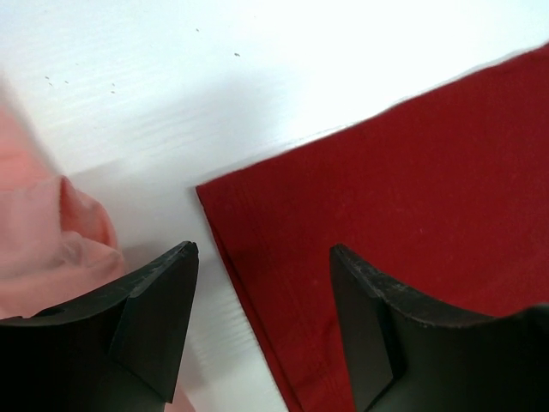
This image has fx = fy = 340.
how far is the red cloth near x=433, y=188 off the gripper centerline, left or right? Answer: Right by 10.3 cm
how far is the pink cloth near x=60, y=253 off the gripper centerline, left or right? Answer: Left by 6.2 cm
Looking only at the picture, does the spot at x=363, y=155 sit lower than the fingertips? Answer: No
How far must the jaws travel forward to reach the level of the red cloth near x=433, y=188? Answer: 5.9 cm
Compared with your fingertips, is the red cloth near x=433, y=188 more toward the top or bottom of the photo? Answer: Top
